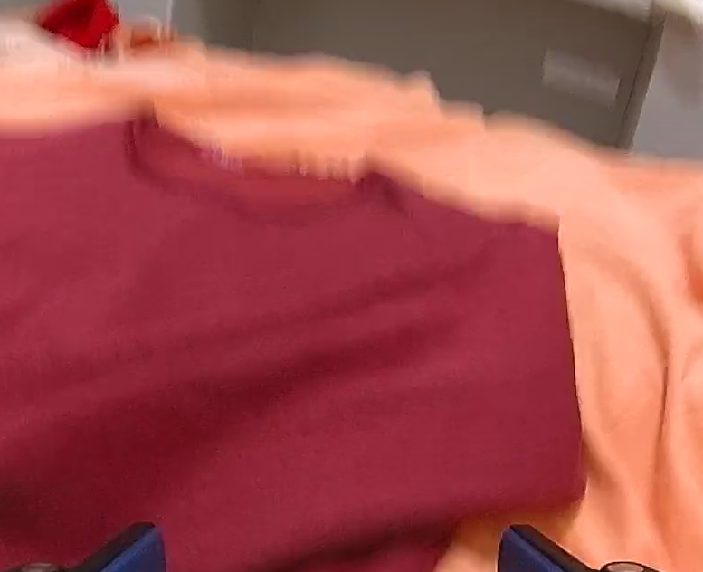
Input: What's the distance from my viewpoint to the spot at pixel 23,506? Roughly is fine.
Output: 6 in
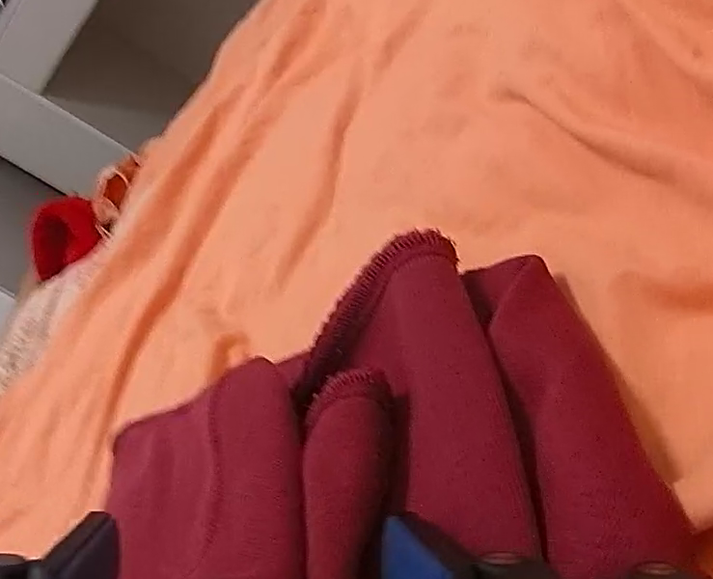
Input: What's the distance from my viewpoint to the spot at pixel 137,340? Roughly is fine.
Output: 16 in
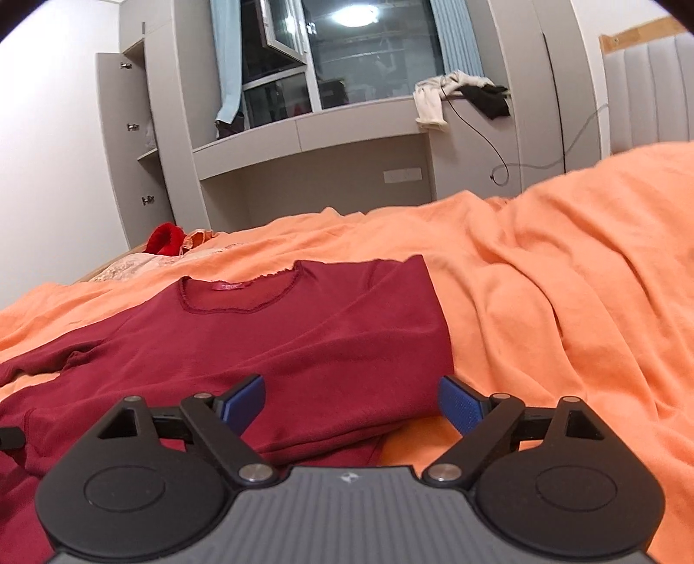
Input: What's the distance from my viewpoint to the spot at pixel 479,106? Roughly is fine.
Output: 50 in
